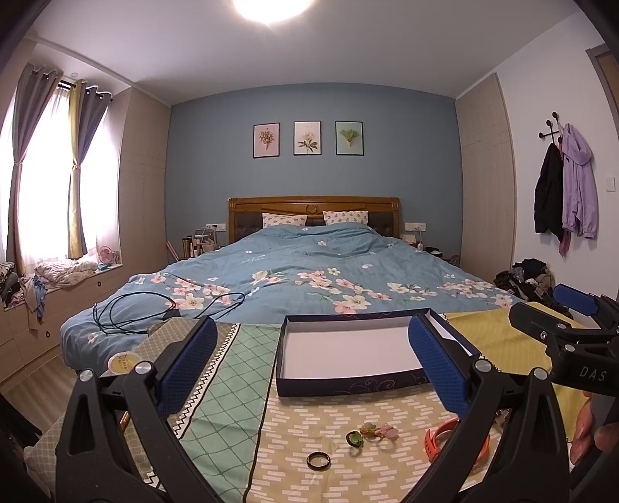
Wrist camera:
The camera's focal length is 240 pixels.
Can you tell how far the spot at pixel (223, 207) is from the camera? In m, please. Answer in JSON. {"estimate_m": 2.52}
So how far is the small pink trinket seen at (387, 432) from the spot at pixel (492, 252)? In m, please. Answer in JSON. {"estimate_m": 2.37}
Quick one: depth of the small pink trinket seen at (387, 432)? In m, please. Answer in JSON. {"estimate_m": 0.19}
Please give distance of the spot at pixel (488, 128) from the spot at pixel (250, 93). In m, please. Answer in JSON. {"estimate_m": 2.65}
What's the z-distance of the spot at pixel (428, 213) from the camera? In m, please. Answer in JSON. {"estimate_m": 2.42}
